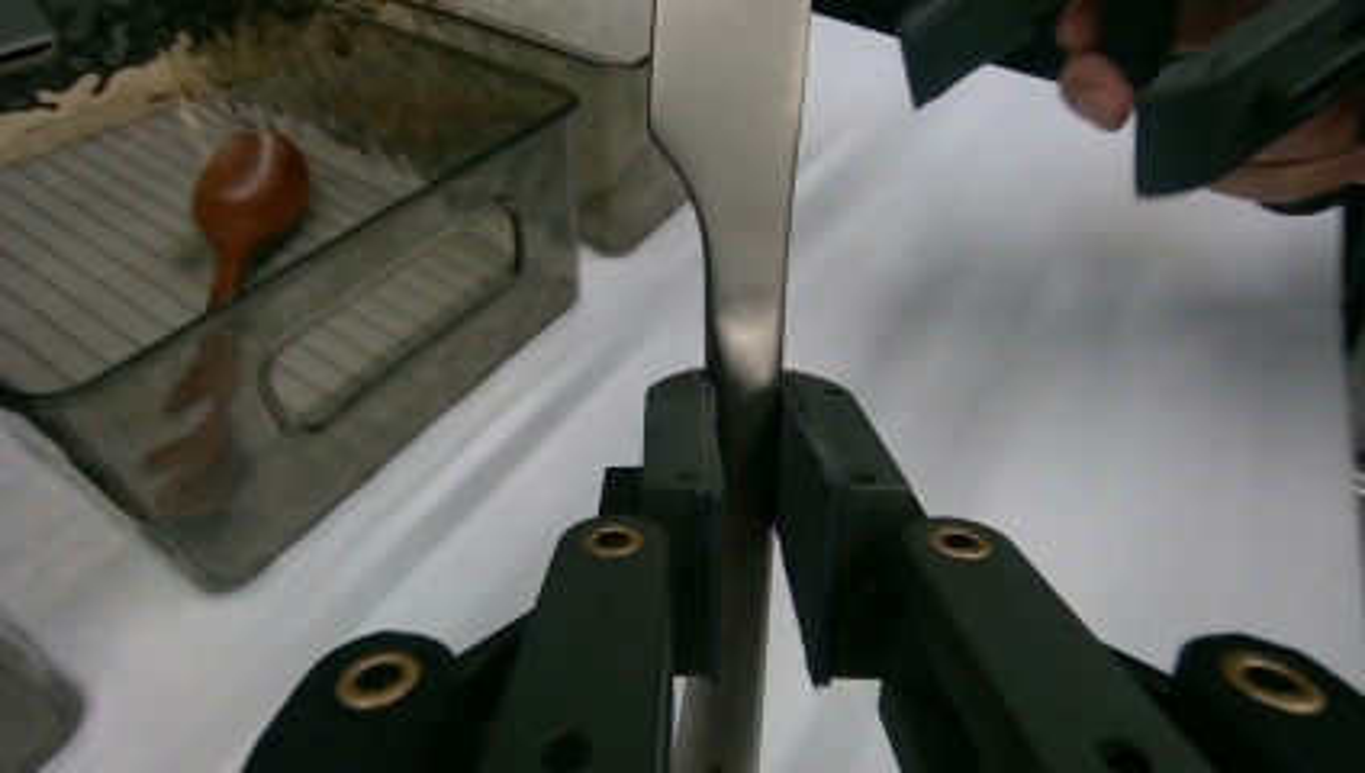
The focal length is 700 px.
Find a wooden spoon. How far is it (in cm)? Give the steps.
Pixel: (252, 188)
Endpoints: (198, 182), (268, 240)
Span in the image = sqrt((268 - 198)^2 + (240 - 182)^2) = 91 px
Physical span: about 3.5 cm
Distance = focal length * physical span / span in the image = 700 * 3.5 / 91 = 26.9 cm
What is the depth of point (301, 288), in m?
0.151
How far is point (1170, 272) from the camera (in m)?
0.304
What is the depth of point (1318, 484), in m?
0.231
